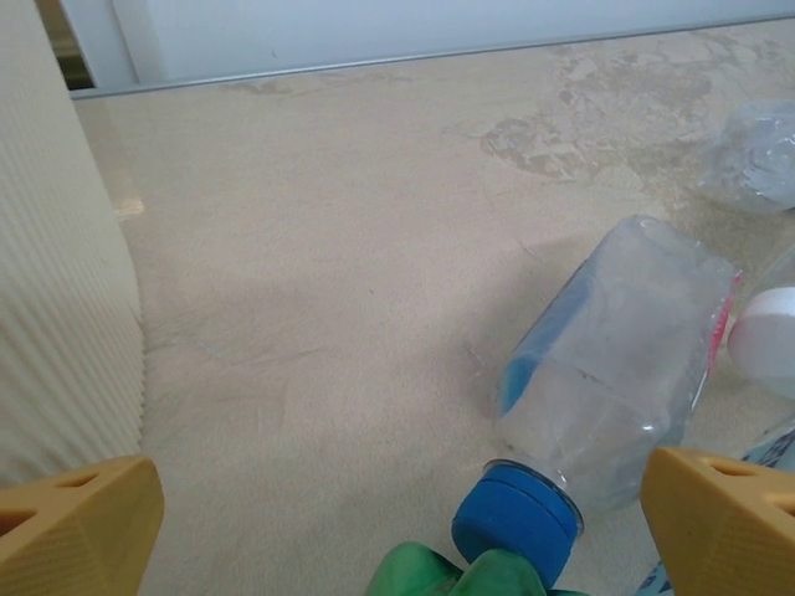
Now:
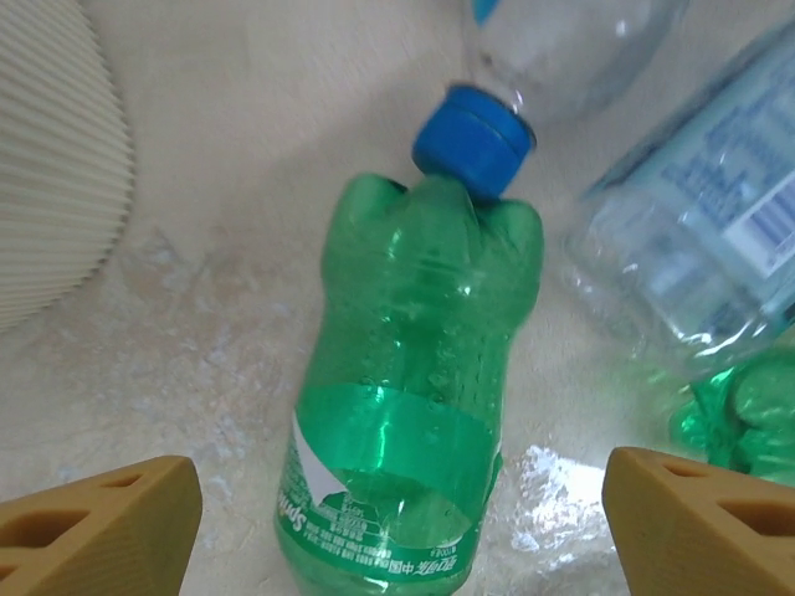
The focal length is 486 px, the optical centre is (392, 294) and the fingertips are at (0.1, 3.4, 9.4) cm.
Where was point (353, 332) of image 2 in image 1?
out of view
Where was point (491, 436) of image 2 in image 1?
out of view
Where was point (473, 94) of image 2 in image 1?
[514, 471]
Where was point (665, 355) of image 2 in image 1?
out of view
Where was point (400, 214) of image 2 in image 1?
[461, 591]
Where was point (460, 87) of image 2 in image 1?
[498, 463]
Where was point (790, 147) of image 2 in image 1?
out of view
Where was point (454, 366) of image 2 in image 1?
out of view
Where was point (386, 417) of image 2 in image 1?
out of view
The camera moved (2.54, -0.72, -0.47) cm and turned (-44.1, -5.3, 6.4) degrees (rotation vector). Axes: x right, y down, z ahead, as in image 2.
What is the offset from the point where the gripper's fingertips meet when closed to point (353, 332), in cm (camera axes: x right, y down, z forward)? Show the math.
Same point in image 1: out of view, so can't triangulate
Depth by eye ≈ 12.4 cm
Right of the camera = (x - centre x) * depth / focal length = (353 - 392) * 12.4 / 486 = -1.0 cm
Down from the camera = (y - centre y) * depth / focal length = (332 - 294) * 12.4 / 486 = 1.0 cm
From the fingertips = (right, down, depth) - fingertips = (-1.0, 1.0, 12.4) - (0.1, 3.4, 9.4) = (-1.1, -2.4, 3.0) cm
Between the fingers? no
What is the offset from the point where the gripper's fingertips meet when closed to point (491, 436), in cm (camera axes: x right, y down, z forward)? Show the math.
Same point in image 1: out of view, so can't triangulate
Depth by eye ≈ 13.0 cm
Right of the camera = (x - centre x) * depth / focal length = (491 - 392) * 13.0 / 486 = 2.6 cm
Down from the camera = (y - centre y) * depth / focal length = (436 - 294) * 13.0 / 486 = 3.8 cm
From the fingertips = (right, down, depth) - fingertips = (2.6, 3.8, 13.0) - (0.1, 3.4, 9.4) = (2.5, 0.4, 3.6) cm
Between the fingers? no
